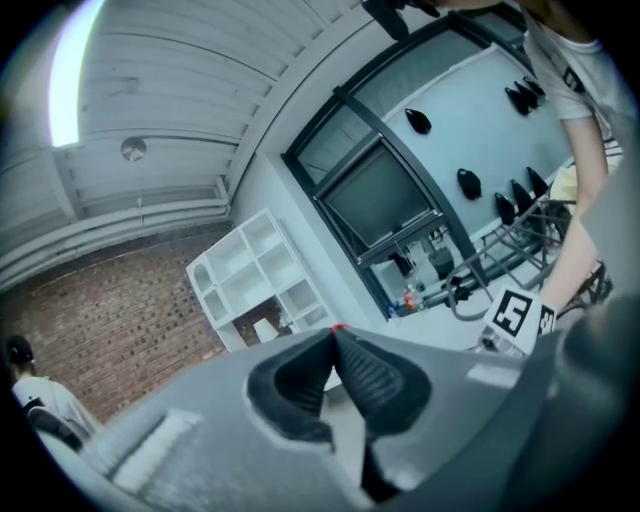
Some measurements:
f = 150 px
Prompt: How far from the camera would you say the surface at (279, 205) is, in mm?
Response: around 1403 mm

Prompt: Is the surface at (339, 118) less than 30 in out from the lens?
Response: nope

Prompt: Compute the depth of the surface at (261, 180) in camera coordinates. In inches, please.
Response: around 57.4 in

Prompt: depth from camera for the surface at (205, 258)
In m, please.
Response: around 1.130 m

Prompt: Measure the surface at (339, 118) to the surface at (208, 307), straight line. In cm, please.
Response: around 221.1 cm

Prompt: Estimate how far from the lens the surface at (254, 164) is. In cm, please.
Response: around 145.9 cm

